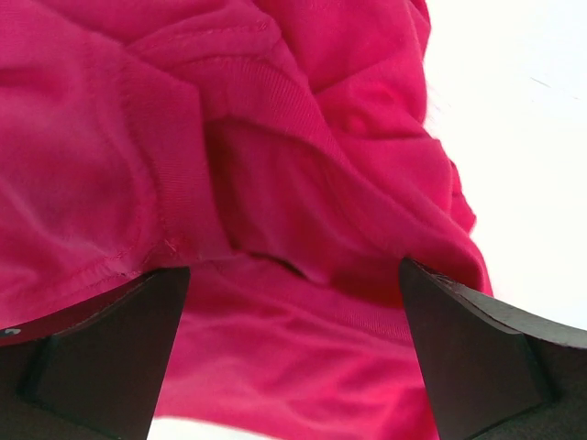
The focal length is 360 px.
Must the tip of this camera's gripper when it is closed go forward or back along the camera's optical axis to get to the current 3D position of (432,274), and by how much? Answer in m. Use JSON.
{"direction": "back", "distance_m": 0.028}

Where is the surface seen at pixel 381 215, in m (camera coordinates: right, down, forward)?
(0.030, -0.004, 0.129)

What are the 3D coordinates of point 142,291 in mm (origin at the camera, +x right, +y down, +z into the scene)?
(-46, 20, 108)

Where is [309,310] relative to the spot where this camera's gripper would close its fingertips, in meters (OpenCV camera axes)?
(0.008, 0.020, 0.008)

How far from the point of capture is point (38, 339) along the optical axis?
0.227 feet

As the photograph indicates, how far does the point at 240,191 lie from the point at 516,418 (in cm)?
10.0

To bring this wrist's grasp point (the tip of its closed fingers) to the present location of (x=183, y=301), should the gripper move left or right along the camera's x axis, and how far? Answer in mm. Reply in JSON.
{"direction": "left", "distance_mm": 44}

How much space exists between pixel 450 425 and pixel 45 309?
164 mm

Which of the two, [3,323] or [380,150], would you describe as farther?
[3,323]

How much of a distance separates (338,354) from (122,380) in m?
0.109

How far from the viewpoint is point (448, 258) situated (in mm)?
135

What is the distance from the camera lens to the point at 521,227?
16.5cm

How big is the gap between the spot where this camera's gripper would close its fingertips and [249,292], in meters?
0.023

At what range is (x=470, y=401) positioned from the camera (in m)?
0.089

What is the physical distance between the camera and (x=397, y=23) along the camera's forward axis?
112 millimetres

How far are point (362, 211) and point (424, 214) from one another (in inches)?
0.86

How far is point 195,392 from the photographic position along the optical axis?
20.3 cm

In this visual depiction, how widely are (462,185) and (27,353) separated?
160 millimetres

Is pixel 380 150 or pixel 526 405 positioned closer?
pixel 526 405

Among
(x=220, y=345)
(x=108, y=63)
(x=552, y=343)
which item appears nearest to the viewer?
(x=552, y=343)

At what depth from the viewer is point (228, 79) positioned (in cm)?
10.5

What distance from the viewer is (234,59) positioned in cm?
10.3

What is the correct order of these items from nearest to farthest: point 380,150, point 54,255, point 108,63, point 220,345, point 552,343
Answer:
point 552,343 → point 108,63 → point 380,150 → point 54,255 → point 220,345

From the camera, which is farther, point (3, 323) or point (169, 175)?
point (3, 323)

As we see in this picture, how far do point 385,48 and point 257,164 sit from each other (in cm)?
5.6

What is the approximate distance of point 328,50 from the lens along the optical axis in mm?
115

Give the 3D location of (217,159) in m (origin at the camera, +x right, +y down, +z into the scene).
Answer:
(-0.027, -0.023, 0.124)
